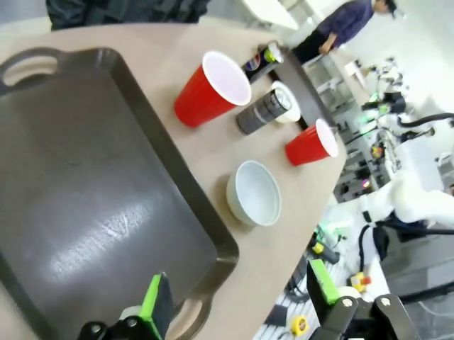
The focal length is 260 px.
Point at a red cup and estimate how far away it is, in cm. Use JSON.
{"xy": [211, 99], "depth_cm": 35.7}
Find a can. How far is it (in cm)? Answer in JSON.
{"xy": [274, 103], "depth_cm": 45.1}
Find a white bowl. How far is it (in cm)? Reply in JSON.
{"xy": [254, 200], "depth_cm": 47.6}
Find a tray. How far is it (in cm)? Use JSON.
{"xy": [106, 209], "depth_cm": 27.7}
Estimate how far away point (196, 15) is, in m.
0.541
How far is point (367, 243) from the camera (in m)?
1.090
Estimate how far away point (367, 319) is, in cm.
7.6
